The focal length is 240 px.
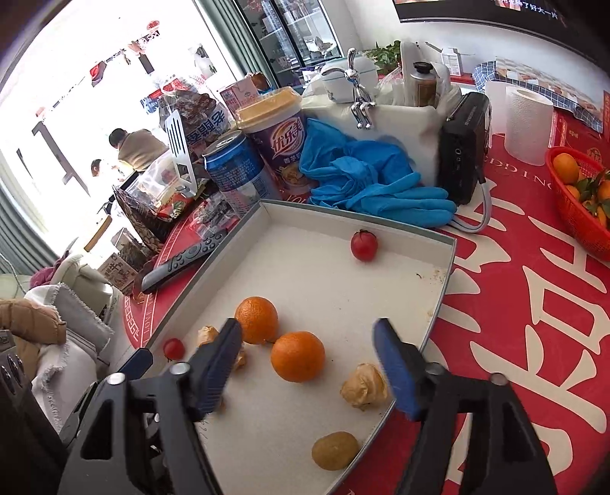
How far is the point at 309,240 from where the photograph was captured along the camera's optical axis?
0.24 m

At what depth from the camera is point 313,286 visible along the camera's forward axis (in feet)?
0.66

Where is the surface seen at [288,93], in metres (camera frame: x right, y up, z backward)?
(-0.020, 0.182, -0.209)

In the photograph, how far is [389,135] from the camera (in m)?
0.19

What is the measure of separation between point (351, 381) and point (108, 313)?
5.294 feet

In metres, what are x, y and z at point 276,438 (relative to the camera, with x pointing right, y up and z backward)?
(-0.021, -0.124, -0.129)

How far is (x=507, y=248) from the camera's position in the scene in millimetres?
153

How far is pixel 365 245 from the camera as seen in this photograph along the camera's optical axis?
18.4cm

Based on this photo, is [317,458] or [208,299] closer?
[317,458]

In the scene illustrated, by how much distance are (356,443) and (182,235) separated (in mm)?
385

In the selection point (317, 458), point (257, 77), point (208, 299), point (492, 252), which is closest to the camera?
point (317, 458)

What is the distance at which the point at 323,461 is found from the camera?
9.7 centimetres

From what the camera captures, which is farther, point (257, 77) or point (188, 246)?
point (257, 77)

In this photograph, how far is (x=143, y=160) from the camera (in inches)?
55.25

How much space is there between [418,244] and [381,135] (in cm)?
11.8

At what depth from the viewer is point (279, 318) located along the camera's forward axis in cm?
19.2

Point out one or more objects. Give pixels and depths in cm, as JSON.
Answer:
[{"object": "physalis", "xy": [363, 387], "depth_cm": 11.4}, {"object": "shallow white tray", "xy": [438, 281], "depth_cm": 16.0}, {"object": "longan", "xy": [334, 450], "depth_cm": 9.8}, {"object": "black radio", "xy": [463, 148], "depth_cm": 15.1}]

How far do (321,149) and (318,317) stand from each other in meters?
0.18
